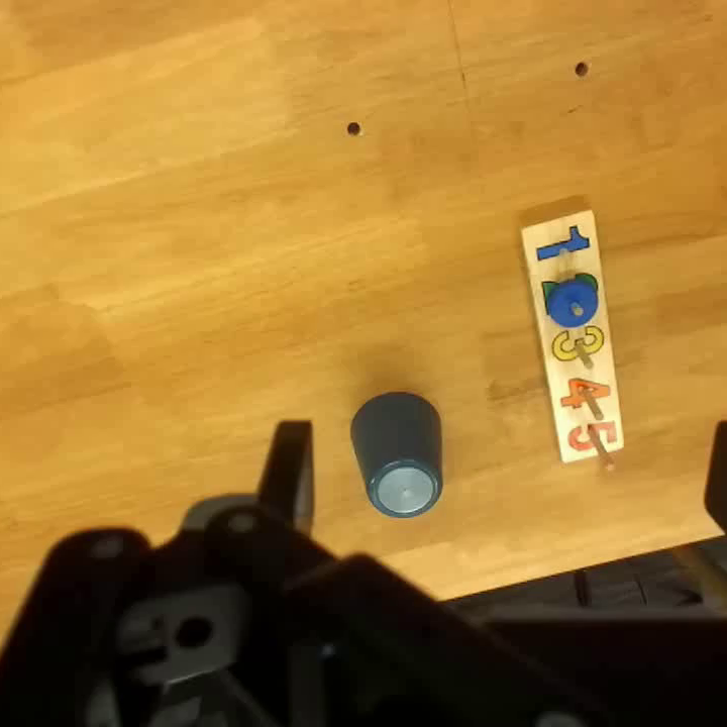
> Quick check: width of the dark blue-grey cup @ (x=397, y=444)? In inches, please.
~2.7 inches
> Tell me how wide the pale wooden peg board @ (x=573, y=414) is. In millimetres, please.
~57 millimetres
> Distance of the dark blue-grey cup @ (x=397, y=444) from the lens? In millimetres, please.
~569 millimetres
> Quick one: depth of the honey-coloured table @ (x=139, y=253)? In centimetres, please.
~55.8 centimetres
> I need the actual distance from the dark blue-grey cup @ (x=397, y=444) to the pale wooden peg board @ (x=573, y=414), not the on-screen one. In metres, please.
~0.168 metres
